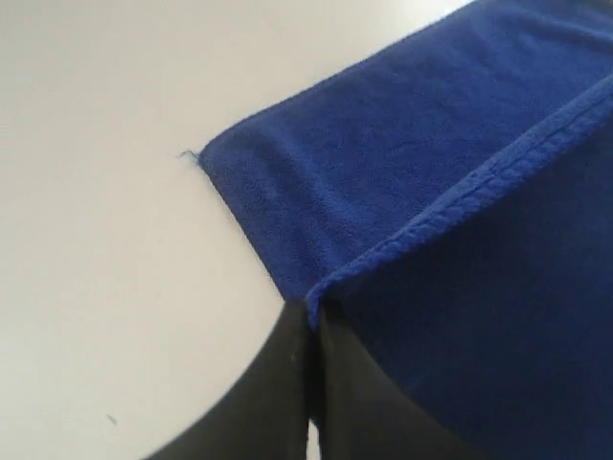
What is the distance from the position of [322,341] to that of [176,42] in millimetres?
309

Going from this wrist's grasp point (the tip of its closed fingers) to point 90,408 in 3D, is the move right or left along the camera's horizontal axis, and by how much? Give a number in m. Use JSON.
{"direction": "left", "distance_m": 0.108}

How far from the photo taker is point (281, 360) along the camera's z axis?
0.086 metres

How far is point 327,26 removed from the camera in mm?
338

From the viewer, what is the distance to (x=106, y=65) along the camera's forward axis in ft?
1.130

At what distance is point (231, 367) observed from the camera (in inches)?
9.28

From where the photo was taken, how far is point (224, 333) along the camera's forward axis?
24.4 centimetres

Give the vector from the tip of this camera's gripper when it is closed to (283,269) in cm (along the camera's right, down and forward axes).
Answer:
(-1.3, 0.0, 13.0)

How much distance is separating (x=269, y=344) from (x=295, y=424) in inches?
0.99

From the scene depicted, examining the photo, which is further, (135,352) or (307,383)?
(135,352)

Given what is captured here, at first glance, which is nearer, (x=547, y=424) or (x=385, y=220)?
(x=547, y=424)

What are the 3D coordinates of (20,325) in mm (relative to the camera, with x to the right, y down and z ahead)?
(-155, 63, 260)

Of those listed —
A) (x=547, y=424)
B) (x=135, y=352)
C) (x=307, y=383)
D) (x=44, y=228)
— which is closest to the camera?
(x=307, y=383)

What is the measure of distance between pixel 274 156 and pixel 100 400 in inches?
6.23

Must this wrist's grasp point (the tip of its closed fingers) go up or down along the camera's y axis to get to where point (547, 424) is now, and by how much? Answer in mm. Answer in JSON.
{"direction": "down", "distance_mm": 62}

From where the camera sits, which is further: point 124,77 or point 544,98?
point 124,77

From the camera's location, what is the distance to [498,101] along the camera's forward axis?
11.11 inches

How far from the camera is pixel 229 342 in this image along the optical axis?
0.793 ft

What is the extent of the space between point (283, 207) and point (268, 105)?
0.271 ft

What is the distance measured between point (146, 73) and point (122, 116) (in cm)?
3.9

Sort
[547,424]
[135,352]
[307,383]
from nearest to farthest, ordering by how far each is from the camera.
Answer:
[307,383] → [547,424] → [135,352]

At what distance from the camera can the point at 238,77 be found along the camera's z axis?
1.067 ft

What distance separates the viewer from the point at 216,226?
27.2 centimetres

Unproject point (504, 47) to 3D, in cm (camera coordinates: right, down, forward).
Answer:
(12.5, -10.1, 29.8)

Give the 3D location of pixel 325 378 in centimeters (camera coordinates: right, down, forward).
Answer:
(0.4, 3.0, 8.5)

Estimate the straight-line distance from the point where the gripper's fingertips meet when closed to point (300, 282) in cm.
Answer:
12.5

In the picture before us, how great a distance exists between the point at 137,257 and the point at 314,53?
179 millimetres
